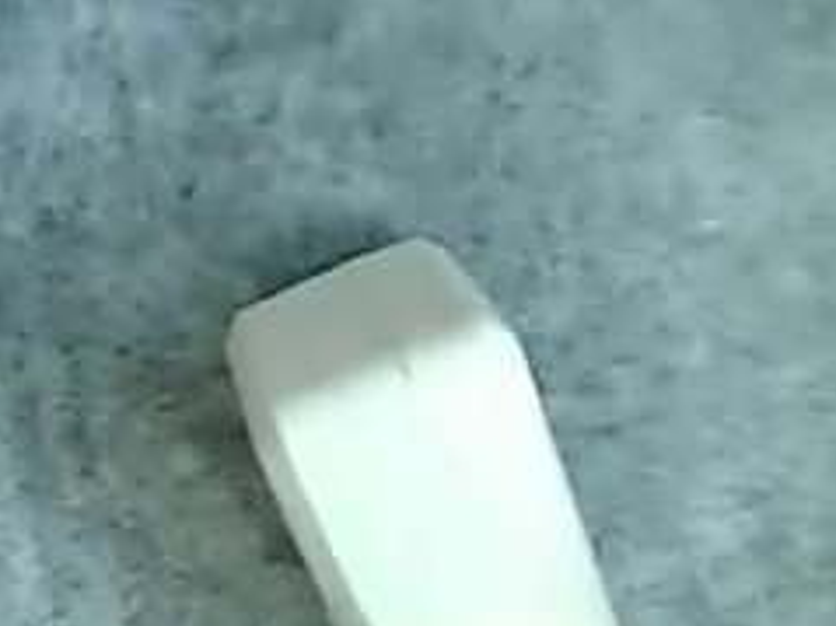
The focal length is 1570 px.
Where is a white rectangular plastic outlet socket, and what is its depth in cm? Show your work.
Location: (428, 536)
Endpoints: (330, 618), (577, 512)
Apparent size = √((577 − 330)² + (618 − 512)²) = 269 px
Physical size ≈ 2.3 cm
Depth = focal length × physical size ÷ apparent size = 1570 × 2.3 ÷ 269 = 13.4 cm
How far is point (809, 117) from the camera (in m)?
0.146
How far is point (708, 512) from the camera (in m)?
0.158
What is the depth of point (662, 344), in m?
0.151
